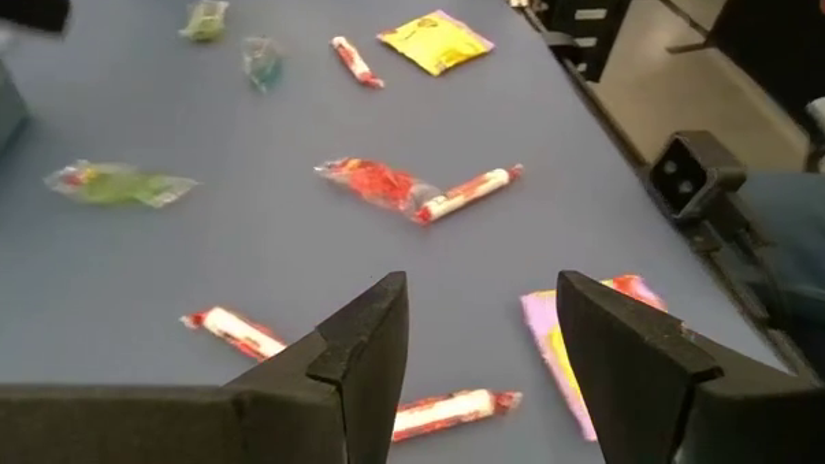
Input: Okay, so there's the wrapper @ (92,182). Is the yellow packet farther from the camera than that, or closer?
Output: farther
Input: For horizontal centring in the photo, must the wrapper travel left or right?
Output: right
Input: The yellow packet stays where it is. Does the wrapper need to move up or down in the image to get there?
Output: up
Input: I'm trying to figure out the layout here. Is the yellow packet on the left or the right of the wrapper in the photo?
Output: right
